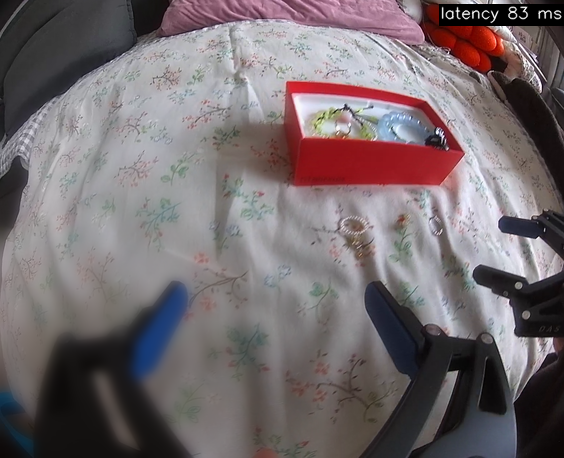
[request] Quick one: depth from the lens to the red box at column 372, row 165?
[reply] 0.18 m
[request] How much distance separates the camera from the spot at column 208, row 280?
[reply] 0.15 m
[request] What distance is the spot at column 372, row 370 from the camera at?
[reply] 0.13 m
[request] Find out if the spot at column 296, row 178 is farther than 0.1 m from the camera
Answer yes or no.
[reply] yes
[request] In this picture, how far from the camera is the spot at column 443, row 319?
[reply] 0.15 m
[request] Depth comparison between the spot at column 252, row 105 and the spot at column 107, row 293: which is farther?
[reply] the spot at column 252, row 105
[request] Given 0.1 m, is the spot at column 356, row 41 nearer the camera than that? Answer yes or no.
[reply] no
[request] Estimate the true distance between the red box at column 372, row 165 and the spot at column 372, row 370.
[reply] 0.16 m
